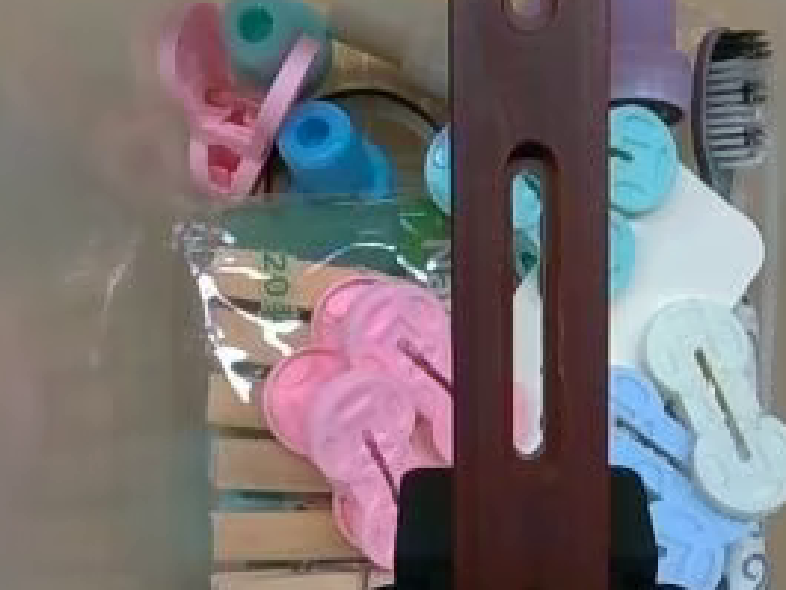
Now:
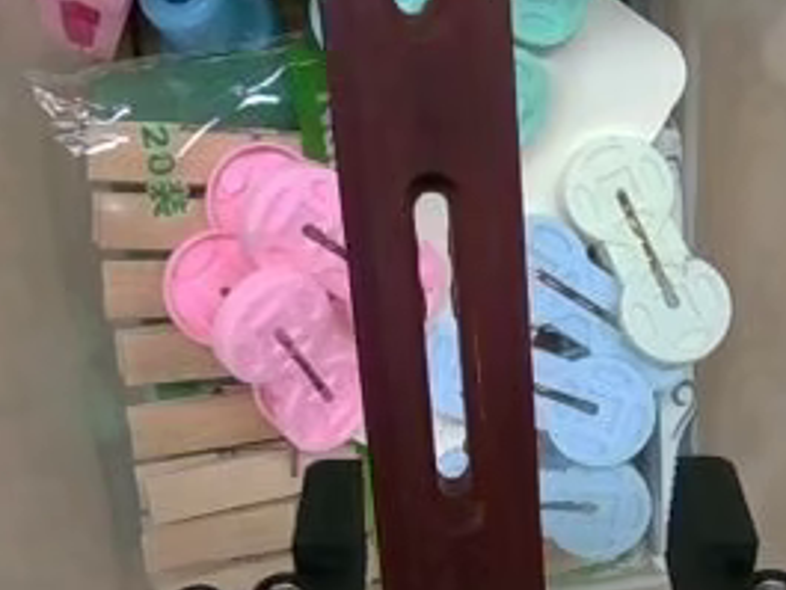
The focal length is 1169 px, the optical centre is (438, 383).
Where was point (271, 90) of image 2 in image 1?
[381, 238]
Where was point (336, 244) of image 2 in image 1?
[427, 361]
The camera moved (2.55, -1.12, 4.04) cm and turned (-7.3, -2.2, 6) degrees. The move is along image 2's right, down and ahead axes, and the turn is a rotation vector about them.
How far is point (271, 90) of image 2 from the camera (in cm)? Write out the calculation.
In image 1: (381, 238)
Lens distortion: small
Corrected for the turn = (381, 238) rotated by (7.3, 2.2, -6) degrees = (402, 89)
Shift in x = 402 − 271 = 131 px
Pixels from centre = 402 − 438 = -36 px
Depth = (focal length × move right − pixels from centre × move ahead) / shift = (1169 × 2.55 − (-36) × 4.04) / 131 = (2980.95 − (-145.44)) / 131 = 3126.39 / 131 = 23.9 cm
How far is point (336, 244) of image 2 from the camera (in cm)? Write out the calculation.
In image 1: (427, 361)
Lens distortion: small
Corrected for the turn = (427, 361) rotated by (7.3, 2.2, -6) degrees = (462, 210)
Shift in x = 462 − 336 = 126 px
Pixels from centre = 462 − 438 = 24 px
Depth = (focal length × move right − pixels from centre × move ahead) / shift = (1169 × 2.55 − 24 × 4.04) / 126 = (2980.95 − 96.96) / 126 = 2883.99 / 126 = 22.9 cm
